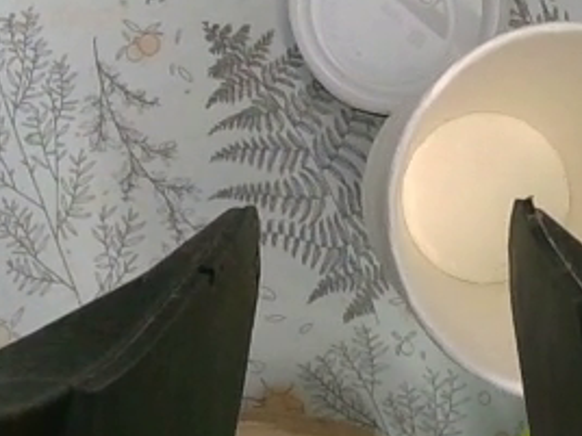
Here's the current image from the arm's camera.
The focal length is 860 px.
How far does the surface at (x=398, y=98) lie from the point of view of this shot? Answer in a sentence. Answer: I'd estimate 36.4 cm.
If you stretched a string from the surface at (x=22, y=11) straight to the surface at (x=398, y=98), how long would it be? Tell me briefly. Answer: Somewhere around 18.2 cm.
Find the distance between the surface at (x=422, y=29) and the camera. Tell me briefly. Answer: Maybe 36.8 cm.
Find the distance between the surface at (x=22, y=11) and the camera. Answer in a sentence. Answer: The camera is 40.6 cm from the surface at (x=22, y=11).
